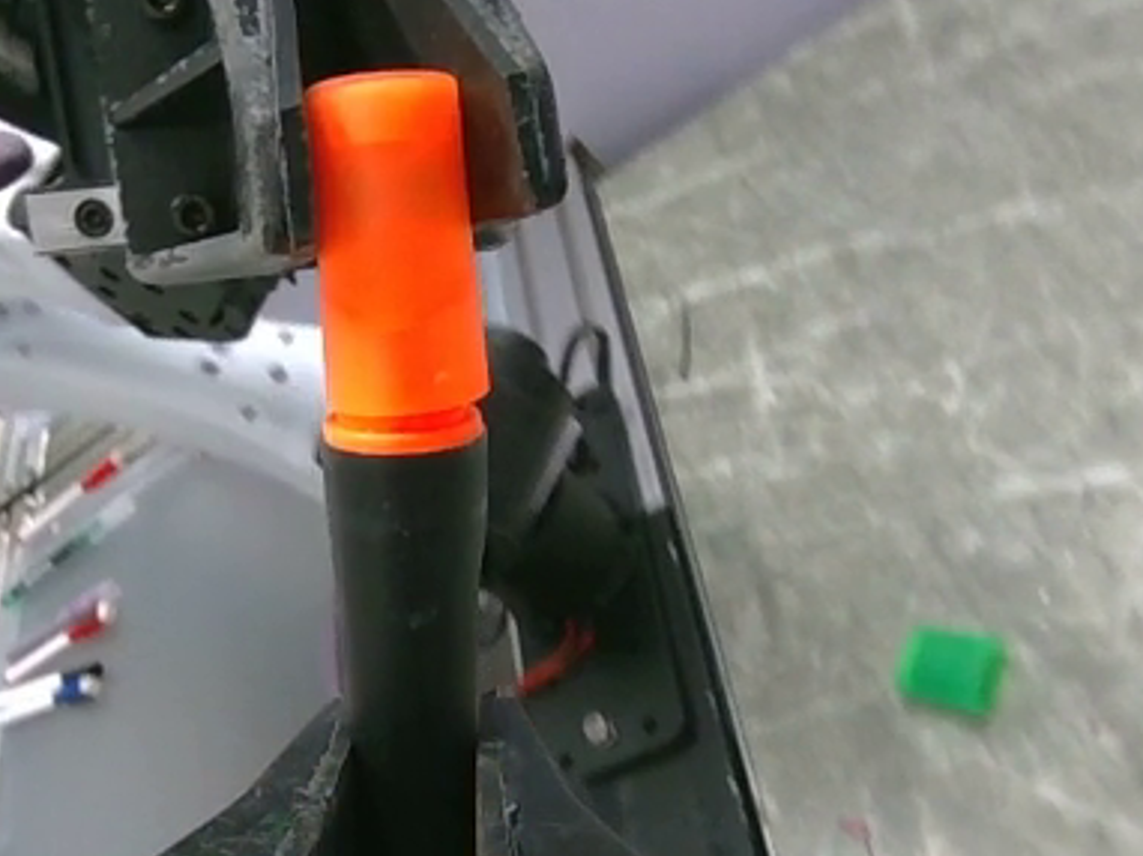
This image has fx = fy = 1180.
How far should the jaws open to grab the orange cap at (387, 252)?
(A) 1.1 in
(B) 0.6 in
B
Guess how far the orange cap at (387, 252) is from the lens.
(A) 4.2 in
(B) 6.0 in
A
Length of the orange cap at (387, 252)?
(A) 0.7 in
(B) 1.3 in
B
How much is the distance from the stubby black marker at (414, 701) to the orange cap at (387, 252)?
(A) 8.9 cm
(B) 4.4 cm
B
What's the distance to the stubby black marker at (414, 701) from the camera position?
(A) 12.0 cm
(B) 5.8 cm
A
